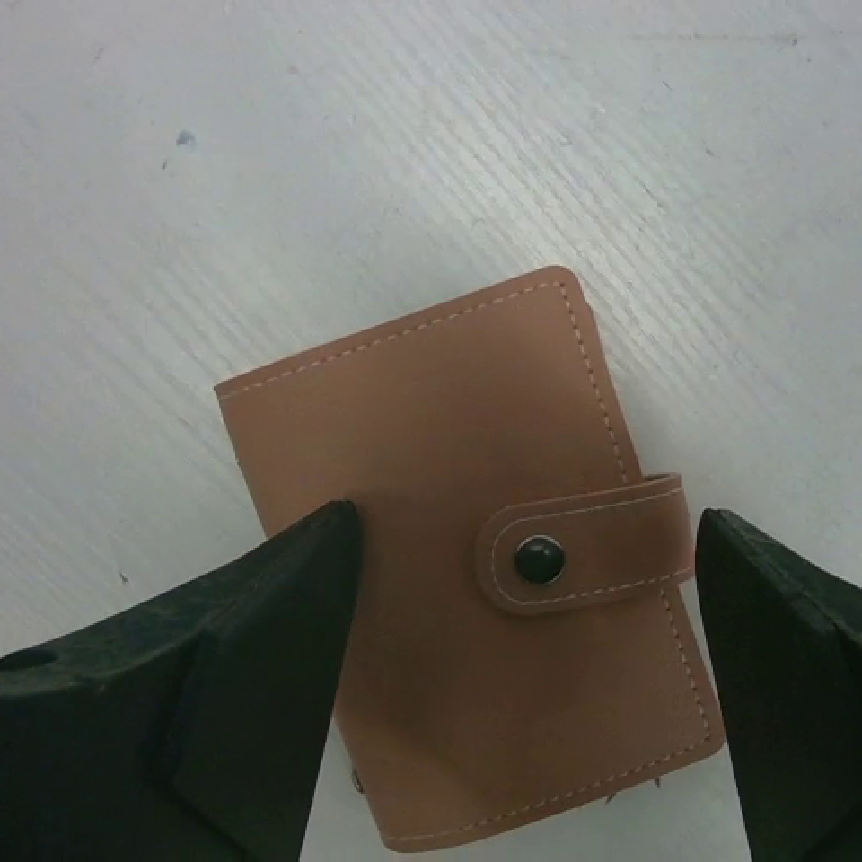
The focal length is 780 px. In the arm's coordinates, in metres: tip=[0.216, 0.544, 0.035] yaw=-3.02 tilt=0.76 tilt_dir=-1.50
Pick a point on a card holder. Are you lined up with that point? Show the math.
Card holder: at (527, 695)
Going straight down, the gripper lands at: (518, 525)
Gap right in the picture ~ 0.002 m
Gap up in the picture ~ -0.034 m
Picture right, in the arm's axes = (cos(yaw), sin(yaw)) = (cos(-3.02), sin(-3.02)) = (-0.993, -0.121)
Picture up, in the arm's axes = (-sin(yaw), cos(yaw)) = (0.121, -0.993)
Move = gap right * picture right + gap up * picture up = 0.002 * (-0.993, -0.121) + (-0.034) * (0.121, -0.993) = (-0.006, 0.034) m
Goal = tip + move = (0.216, 0.544) + (-0.006, 0.034) = (0.210, 0.578) m
Length of the move = sqrt((-0.006)**2 + 0.034**2) = 0.035 m
Lined up (within 0.02 m)? 0.035 >= 0.02, so no
